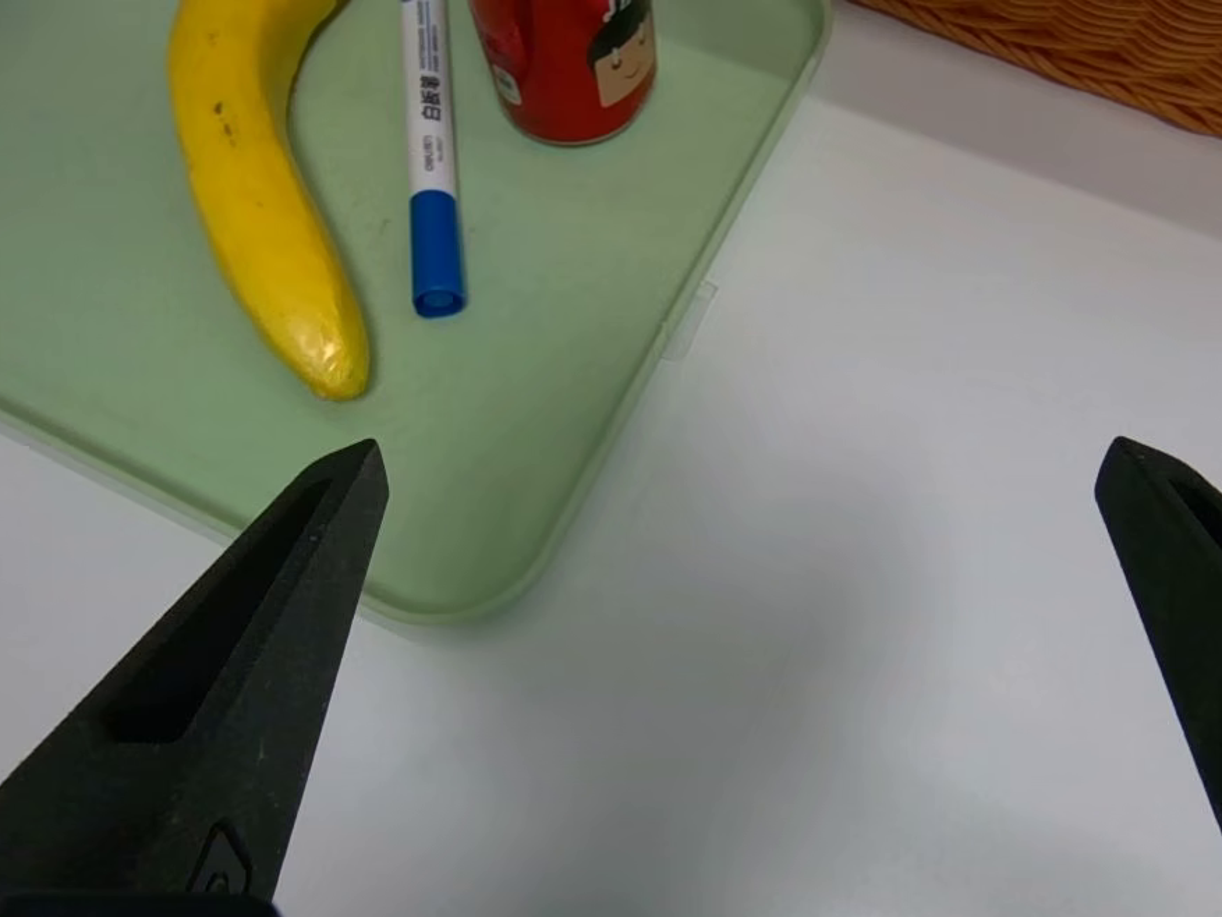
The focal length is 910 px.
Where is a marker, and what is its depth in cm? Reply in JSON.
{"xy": [439, 287], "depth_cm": 27.8}
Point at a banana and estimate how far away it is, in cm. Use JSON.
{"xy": [279, 248], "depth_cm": 26.2}
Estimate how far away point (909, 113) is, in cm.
31.4
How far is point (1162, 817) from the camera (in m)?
0.236
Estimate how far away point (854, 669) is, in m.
0.251
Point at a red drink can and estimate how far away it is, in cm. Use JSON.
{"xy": [570, 46], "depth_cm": 26.8}
